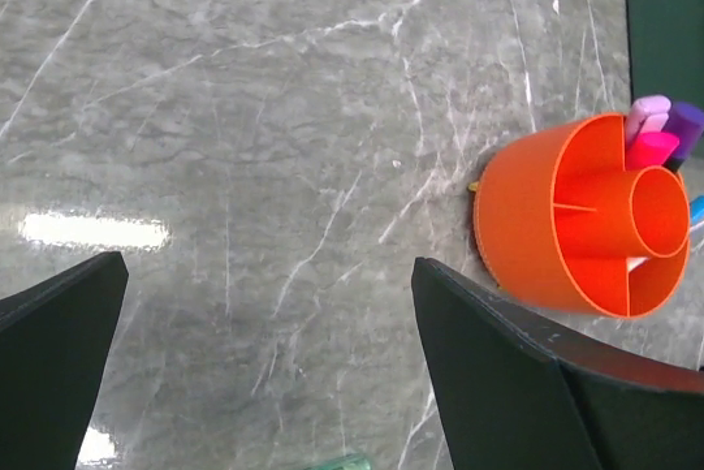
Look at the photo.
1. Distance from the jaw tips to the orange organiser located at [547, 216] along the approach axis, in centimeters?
13.0 centimeters.
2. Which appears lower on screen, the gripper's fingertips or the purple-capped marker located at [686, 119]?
The gripper's fingertips.
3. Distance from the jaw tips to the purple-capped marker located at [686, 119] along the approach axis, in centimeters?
19.0 centimeters.
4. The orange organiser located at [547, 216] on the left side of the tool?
Nope.
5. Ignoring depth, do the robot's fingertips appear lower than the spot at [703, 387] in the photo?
Nope.
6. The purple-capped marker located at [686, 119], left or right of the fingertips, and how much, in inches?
Right 11.0 inches.
